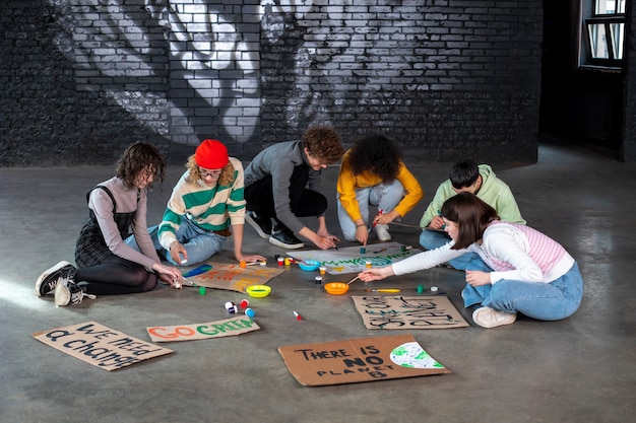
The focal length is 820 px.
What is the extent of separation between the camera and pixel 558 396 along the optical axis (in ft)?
9.83

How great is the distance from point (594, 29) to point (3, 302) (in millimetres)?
8448

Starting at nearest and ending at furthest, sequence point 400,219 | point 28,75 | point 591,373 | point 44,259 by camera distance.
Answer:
1. point 591,373
2. point 44,259
3. point 400,219
4. point 28,75

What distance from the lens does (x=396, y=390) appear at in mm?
3029

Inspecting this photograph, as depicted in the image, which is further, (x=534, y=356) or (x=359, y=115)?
(x=359, y=115)

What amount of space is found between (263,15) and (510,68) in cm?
264

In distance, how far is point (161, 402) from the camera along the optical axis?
2932mm

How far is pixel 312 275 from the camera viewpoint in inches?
182

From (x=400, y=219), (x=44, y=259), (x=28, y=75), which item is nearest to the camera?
(x=44, y=259)

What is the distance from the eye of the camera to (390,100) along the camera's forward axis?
337 inches

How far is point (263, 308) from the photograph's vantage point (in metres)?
4.00

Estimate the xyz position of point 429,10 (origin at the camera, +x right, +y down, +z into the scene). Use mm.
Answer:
(1134, -2050, 8375)

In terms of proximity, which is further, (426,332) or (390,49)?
(390,49)

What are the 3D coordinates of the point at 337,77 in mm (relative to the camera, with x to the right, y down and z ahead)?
(204, -1381, 8461)

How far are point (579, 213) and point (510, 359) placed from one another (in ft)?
10.8

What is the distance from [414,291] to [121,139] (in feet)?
16.3

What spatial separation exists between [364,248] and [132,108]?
13.6 feet

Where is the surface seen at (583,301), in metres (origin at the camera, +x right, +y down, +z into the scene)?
(1.33, 0.45, 4.12)

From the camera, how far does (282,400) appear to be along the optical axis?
295cm

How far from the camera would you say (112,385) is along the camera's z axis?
306 centimetres

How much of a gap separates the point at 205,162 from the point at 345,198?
1.18 metres

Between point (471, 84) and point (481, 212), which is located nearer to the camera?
point (481, 212)

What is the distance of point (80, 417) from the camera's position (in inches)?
110
